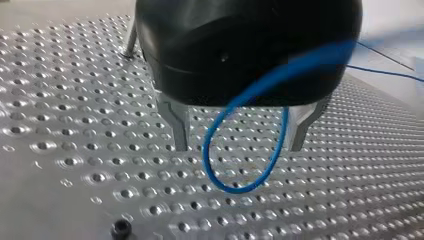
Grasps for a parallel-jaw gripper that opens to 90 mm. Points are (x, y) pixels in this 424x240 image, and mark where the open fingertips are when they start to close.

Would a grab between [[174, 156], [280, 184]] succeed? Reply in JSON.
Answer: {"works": true}

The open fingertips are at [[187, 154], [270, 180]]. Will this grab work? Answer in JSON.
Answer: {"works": true}

